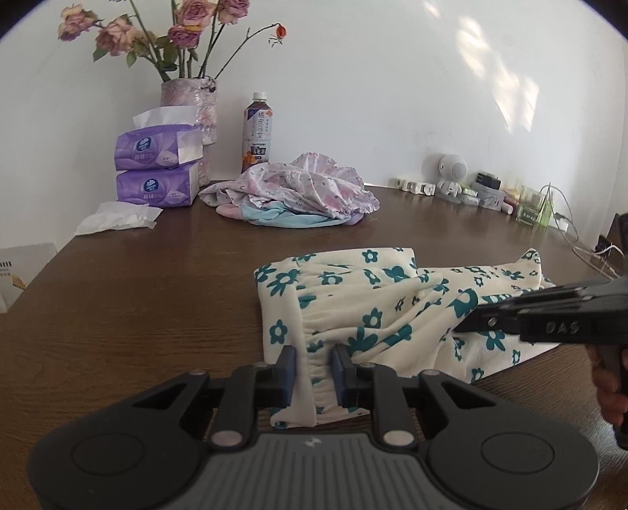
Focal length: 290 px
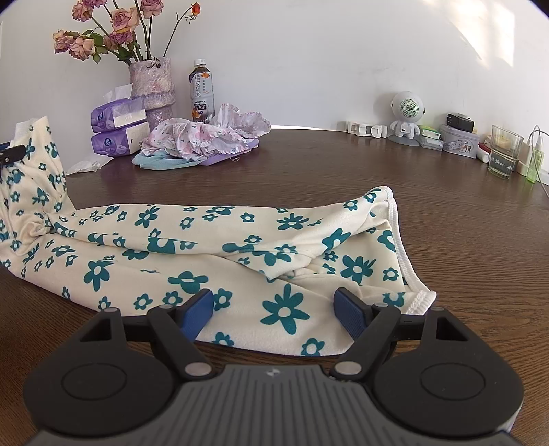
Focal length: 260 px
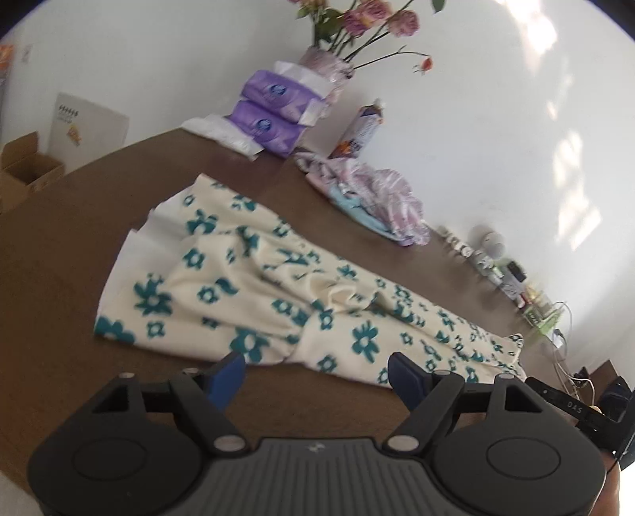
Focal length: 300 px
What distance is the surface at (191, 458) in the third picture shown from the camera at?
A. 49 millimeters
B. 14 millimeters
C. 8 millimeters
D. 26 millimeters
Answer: A
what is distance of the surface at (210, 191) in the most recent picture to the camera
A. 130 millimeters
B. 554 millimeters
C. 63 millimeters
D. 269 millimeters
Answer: D
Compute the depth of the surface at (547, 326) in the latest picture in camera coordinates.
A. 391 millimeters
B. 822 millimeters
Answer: B
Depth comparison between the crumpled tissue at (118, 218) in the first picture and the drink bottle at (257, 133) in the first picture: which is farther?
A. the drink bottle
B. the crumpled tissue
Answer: A
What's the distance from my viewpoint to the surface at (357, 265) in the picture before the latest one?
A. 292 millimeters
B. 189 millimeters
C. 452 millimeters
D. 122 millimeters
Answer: B
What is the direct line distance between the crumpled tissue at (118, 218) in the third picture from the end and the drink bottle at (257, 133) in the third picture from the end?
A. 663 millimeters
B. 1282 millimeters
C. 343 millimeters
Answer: C
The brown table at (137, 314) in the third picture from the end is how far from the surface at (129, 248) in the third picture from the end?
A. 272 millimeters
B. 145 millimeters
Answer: B
